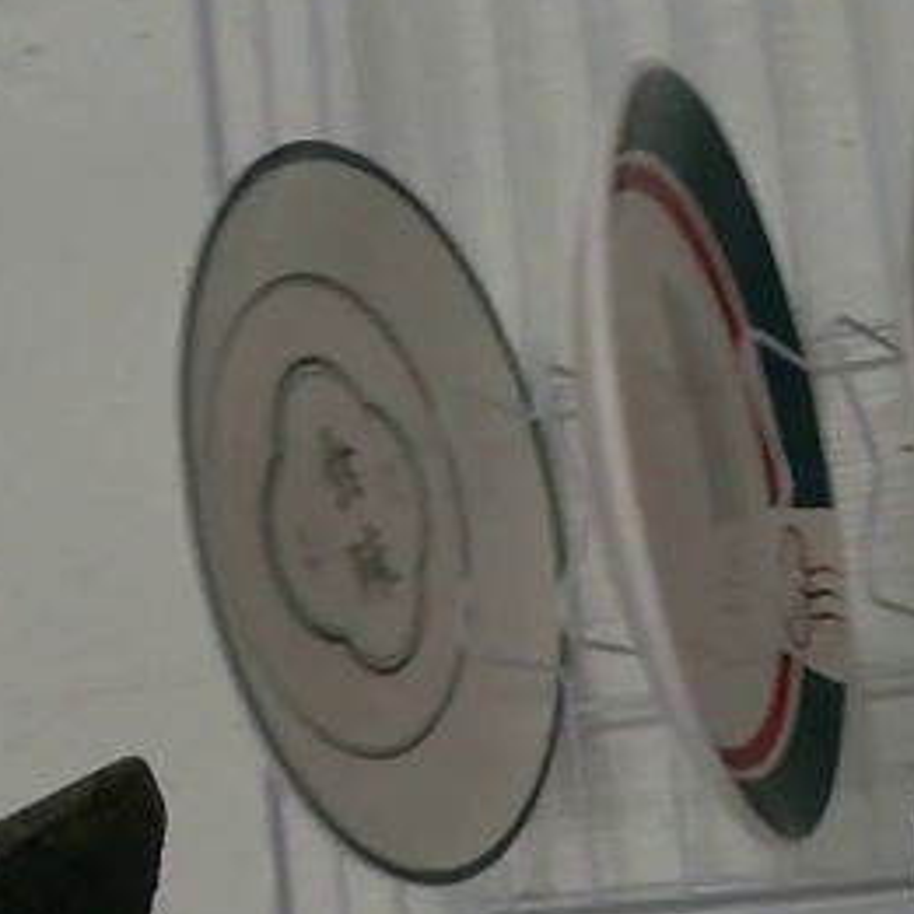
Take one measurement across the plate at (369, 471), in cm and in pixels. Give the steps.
True span ≈ 19.4 cm
Edges: (300, 143), (448, 881)
Span in pixels = sqrt((448 - 300)^2 + (881 - 143)^2) = 753 px
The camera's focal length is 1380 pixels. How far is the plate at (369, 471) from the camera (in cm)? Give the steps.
Distance = focal length * true span / span in pixels = 1380 * 19.4 / 753 = 35.6 cm
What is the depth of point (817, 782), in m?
0.39
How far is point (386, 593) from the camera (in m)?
0.39
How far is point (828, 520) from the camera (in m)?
0.45
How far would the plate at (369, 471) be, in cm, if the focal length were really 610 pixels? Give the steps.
Distance = focal length * true span / span in pixels = 610 * 19.4 / 753 = 15.7 cm
